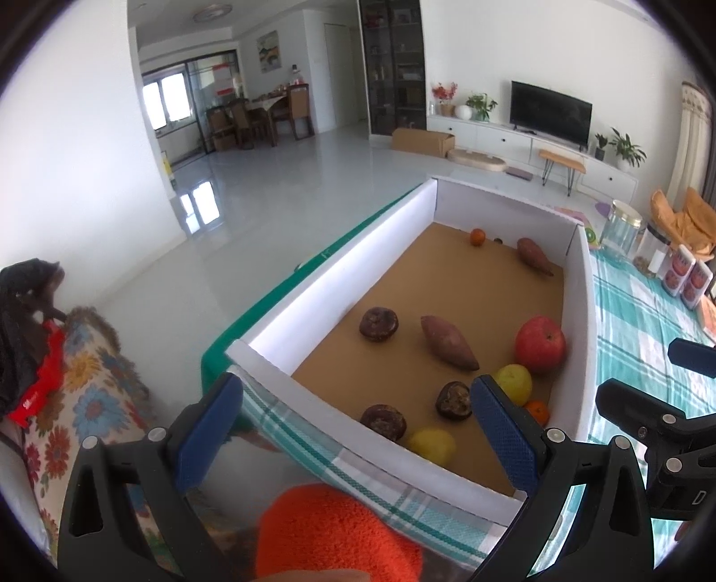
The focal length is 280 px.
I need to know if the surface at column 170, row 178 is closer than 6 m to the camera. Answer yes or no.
Yes
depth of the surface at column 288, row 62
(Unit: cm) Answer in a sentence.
The surface at column 288, row 62 appears at a camera distance of 306.9 cm.
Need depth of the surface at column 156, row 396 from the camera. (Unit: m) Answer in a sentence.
In camera coordinates, the surface at column 156, row 396 has a depth of 0.830 m.
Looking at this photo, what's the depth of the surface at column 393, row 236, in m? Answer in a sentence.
In camera coordinates, the surface at column 393, row 236 has a depth of 0.409 m.
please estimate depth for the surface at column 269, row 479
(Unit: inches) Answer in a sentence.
From the lens, the surface at column 269, row 479 is about 24.4 in away.
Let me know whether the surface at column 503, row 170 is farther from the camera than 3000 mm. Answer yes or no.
No
